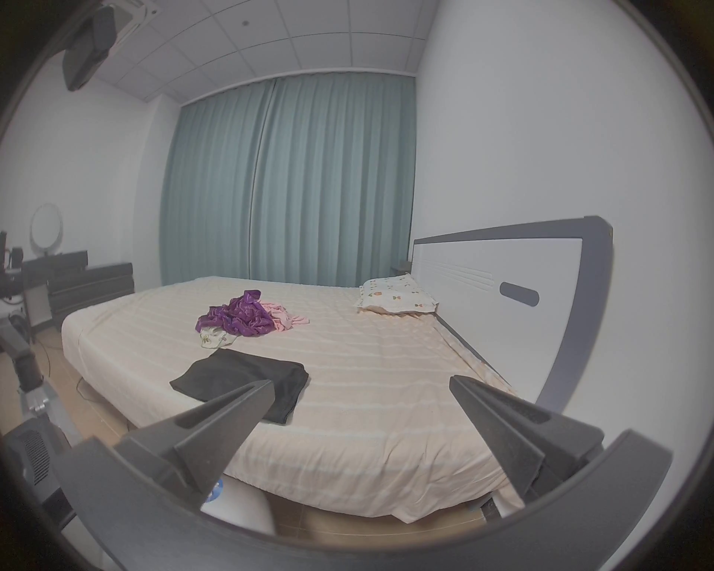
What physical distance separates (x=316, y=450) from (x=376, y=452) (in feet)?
0.357

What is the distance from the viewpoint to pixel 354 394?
43.3cm

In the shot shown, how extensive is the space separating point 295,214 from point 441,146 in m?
1.471

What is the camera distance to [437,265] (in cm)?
103.3

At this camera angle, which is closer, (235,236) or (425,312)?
(425,312)

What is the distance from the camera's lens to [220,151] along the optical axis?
173.0 cm

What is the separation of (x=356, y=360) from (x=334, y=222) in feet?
5.209

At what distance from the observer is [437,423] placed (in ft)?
1.088

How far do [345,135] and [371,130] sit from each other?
277 mm

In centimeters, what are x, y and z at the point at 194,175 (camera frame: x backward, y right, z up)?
(-178.1, -206.0, 140.9)

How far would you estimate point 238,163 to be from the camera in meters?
1.762

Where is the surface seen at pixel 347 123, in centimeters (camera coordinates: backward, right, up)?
(-167.4, -10.0, 172.1)

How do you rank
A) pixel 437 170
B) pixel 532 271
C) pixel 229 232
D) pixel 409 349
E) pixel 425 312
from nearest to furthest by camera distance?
pixel 532 271 → pixel 409 349 → pixel 425 312 → pixel 437 170 → pixel 229 232

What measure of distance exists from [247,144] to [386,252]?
2047 millimetres

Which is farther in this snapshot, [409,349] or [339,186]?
[339,186]

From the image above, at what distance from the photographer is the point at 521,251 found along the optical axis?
417mm

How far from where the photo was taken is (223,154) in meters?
1.738

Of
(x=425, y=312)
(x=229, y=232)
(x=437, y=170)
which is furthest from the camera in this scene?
(x=229, y=232)

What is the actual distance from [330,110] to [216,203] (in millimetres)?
1675

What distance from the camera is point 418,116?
155.6 cm

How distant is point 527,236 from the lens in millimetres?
393

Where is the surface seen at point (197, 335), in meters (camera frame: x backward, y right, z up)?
(-0.602, -0.614, -0.192)

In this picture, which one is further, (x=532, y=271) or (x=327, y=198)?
(x=327, y=198)
